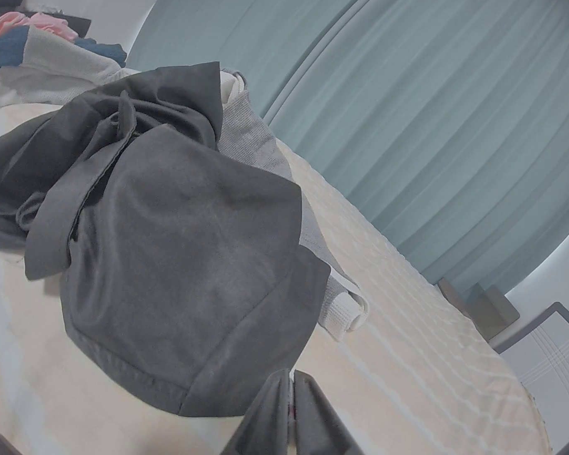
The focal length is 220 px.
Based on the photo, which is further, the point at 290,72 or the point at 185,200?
the point at 290,72

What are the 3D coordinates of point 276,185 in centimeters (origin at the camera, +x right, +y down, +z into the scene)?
(-0.5, -2.5, 12.9)

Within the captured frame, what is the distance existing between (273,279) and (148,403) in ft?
0.320

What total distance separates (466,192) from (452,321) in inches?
28.54

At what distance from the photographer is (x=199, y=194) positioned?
9.7 cm

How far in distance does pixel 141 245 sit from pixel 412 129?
3.993 ft

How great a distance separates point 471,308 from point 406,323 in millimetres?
1140

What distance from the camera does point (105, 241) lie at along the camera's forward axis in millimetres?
71

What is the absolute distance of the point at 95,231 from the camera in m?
0.072

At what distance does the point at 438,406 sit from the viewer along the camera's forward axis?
0.660ft

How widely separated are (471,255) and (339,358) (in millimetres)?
1317

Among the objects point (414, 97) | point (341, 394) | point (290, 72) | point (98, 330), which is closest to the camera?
point (98, 330)

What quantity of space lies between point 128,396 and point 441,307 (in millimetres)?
847

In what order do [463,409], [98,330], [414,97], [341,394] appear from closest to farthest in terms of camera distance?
1. [98,330]
2. [341,394]
3. [463,409]
4. [414,97]

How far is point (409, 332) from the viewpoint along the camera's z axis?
32.4cm

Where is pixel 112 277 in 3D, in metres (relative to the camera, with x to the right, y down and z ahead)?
(-0.069, 0.017, 0.071)

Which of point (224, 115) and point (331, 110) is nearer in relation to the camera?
point (224, 115)

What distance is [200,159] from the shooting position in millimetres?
95

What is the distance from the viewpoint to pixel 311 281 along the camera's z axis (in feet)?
0.547

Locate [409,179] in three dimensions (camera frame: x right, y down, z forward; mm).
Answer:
(634, -260, 1010)

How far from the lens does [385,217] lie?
3.620 ft

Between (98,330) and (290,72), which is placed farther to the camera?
(290,72)

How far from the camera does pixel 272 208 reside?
0.418ft
